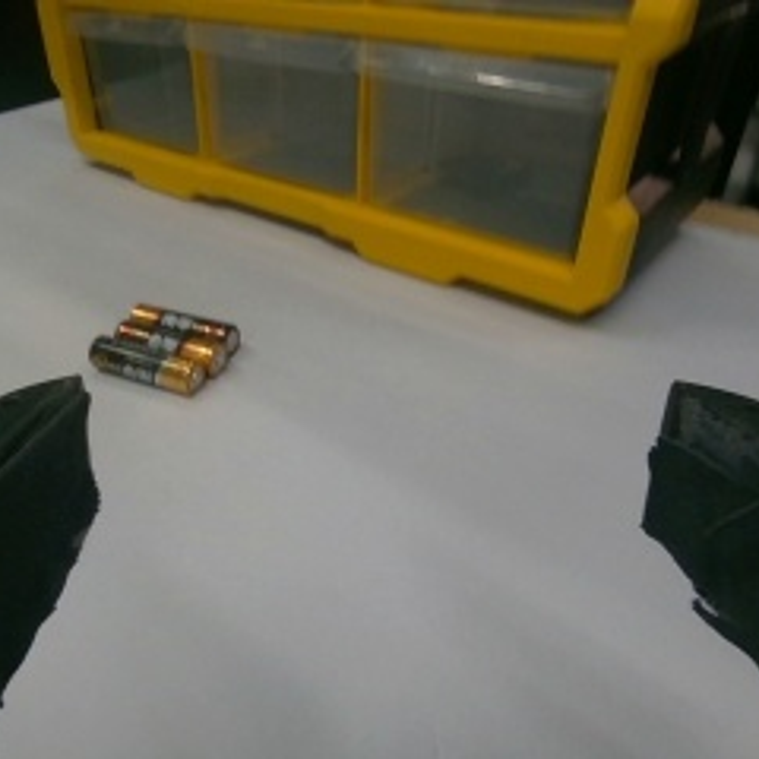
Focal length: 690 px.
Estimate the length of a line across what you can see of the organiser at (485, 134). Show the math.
Physical size ~ 39.6 cm
Edges: (90, 156), (722, 156)
Apparent size = 722 - 90 = 632 px
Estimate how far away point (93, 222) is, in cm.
42.2
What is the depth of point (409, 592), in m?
0.195
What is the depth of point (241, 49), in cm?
36.0
